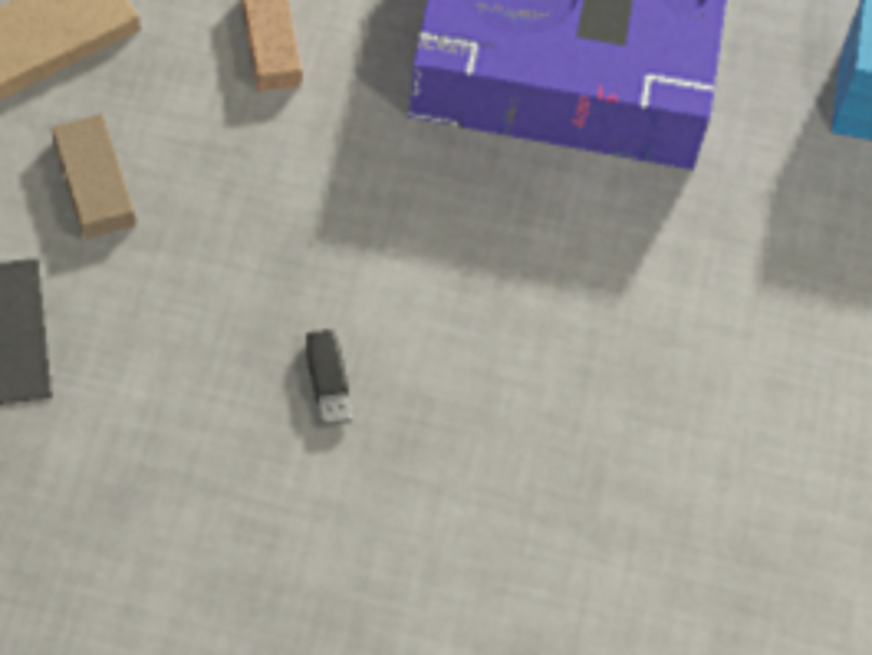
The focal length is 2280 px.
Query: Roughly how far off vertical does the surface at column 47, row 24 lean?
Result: Approximately 90°.
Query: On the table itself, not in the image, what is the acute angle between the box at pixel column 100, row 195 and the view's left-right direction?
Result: Approximately 71°.
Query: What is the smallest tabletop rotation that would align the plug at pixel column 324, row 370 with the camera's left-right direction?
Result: Approximately 78°.
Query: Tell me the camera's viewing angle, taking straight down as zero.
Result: Approximately 28°.
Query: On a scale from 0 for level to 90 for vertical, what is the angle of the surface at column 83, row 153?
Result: Approximately 1°.
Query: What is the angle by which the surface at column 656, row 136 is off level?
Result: Approximately 90°.
